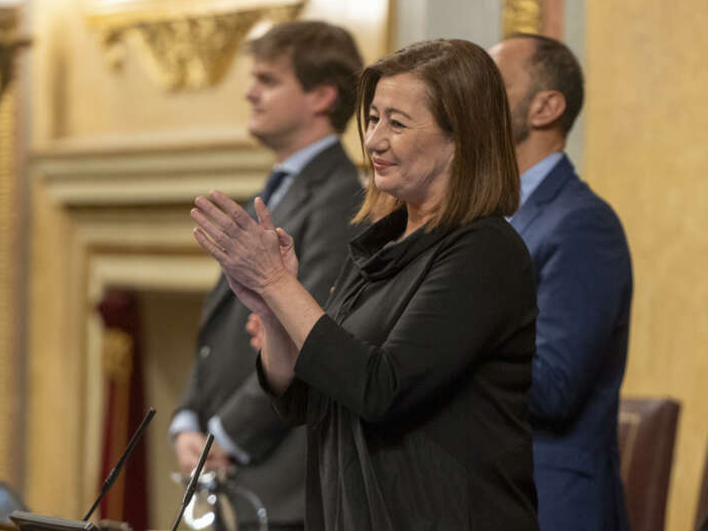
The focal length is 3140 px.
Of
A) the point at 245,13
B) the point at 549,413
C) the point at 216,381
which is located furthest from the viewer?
the point at 245,13

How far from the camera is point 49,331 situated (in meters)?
11.7

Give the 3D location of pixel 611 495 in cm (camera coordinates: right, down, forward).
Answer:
(43, 38, 518)

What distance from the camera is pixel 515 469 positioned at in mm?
3798

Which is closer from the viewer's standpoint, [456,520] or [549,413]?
[456,520]

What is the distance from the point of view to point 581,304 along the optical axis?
16.7 feet

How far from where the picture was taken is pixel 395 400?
12.1 ft

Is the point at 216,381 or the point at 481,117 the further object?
the point at 216,381

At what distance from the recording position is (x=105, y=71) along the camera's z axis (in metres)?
11.2

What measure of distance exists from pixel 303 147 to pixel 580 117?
5.96ft

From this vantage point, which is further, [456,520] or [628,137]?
[628,137]

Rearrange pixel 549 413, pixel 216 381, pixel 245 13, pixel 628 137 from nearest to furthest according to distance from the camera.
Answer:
pixel 549 413
pixel 216 381
pixel 628 137
pixel 245 13

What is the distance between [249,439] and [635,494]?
2.92 feet

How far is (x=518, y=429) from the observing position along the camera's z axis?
3.83 m

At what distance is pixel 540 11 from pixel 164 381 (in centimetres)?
374

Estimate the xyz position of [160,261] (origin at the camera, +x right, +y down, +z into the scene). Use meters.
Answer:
(-0.68, -0.01, 10.96)

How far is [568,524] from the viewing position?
16.6 ft

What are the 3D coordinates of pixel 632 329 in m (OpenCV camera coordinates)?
(0.69, 0.16, 7.76)

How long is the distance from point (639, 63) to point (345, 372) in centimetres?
421

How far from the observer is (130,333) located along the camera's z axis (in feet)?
37.5

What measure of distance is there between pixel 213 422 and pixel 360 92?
75.8 inches

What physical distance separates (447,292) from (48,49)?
7981 mm

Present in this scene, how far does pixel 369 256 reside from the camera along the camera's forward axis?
4.07 meters
